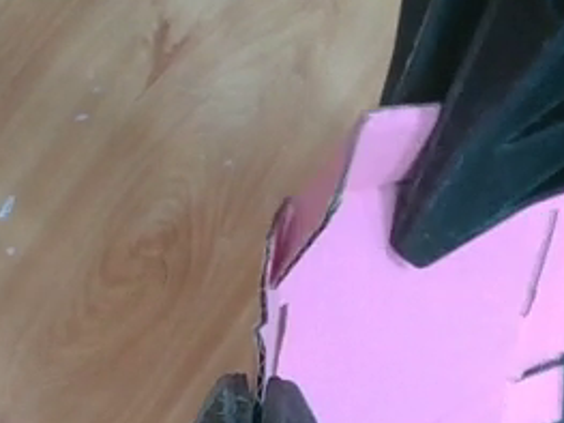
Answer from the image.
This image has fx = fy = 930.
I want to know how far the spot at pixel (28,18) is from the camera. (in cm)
The camera is 29.4cm from the spot at pixel (28,18).
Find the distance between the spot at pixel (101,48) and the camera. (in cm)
About 30.5cm from the camera.
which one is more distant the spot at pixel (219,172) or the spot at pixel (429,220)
It's the spot at pixel (219,172).
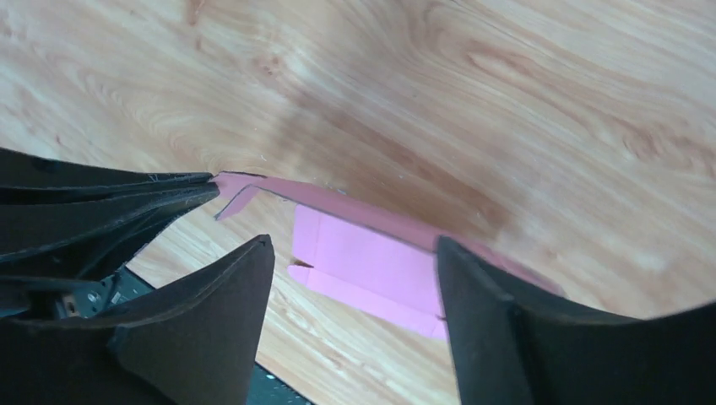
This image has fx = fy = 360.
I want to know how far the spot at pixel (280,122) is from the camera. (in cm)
The camera is 31.9cm from the spot at pixel (280,122).
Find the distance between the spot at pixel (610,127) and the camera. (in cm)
About 25.3cm from the camera.
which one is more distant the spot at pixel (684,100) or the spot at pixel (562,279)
It's the spot at pixel (562,279).
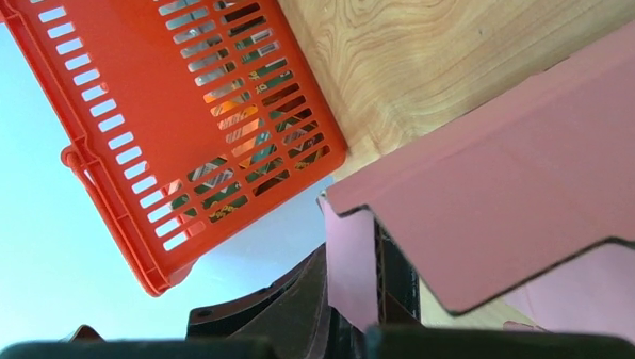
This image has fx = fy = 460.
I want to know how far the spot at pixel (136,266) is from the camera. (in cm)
The camera is 42.6cm from the spot at pixel (136,266).
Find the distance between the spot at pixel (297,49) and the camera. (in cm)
About 48.3cm from the camera.
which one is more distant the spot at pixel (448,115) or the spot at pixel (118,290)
It's the spot at pixel (118,290).
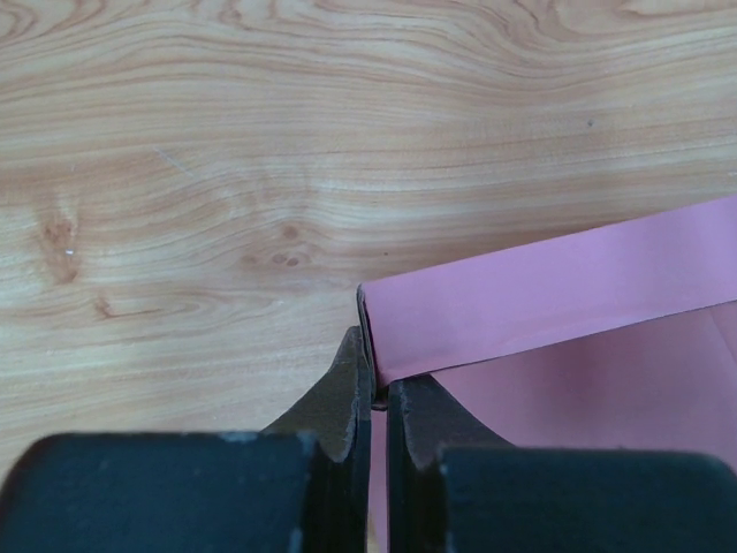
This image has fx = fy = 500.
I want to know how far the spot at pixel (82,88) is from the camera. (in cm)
The camera is 20.4cm from the spot at pixel (82,88).
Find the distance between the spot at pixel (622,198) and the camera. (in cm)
About 18.5cm from the camera.
